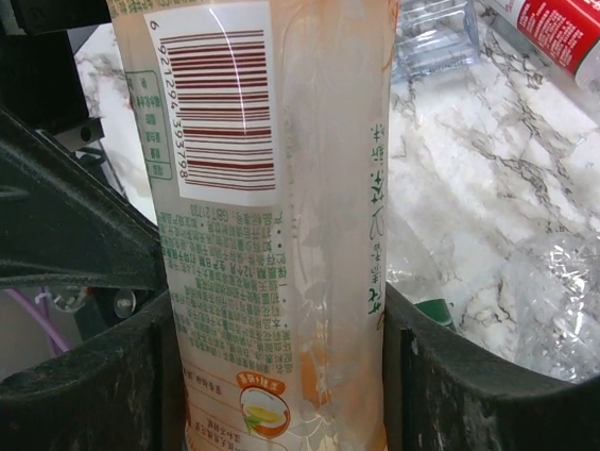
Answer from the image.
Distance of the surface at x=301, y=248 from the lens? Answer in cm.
~9.1 cm.

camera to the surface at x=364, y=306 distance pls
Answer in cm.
~10.3 cm.

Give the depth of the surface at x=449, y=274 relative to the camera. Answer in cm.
~33.2 cm.

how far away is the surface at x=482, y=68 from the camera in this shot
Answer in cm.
~34.5 cm.

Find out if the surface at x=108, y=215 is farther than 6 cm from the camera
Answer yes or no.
Yes.

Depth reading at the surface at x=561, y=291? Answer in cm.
~29.7 cm.

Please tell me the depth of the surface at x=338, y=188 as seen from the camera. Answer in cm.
~9.1 cm.

